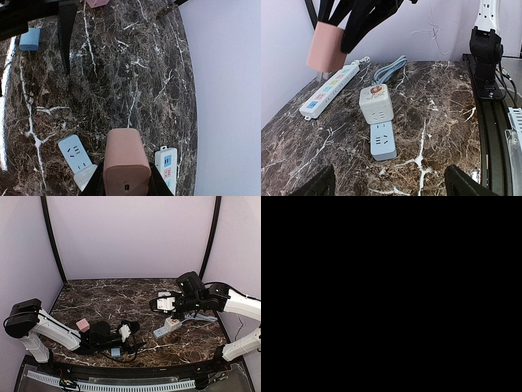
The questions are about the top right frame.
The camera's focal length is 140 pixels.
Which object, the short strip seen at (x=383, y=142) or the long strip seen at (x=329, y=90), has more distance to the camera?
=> Probably the long strip.
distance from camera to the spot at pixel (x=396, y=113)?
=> Approximately 34.1 centimeters.
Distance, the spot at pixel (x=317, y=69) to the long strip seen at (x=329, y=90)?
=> Approximately 36.9 centimeters.
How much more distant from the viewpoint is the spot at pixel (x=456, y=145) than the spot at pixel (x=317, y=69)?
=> by 12.4 centimeters
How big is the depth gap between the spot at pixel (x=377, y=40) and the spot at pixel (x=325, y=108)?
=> 21.9 centimeters, approximately.
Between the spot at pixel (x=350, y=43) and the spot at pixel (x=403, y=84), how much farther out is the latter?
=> Roughly 31.9 centimeters farther from the camera.
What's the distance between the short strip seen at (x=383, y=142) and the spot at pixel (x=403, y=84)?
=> Somewhere around 23.6 centimeters.
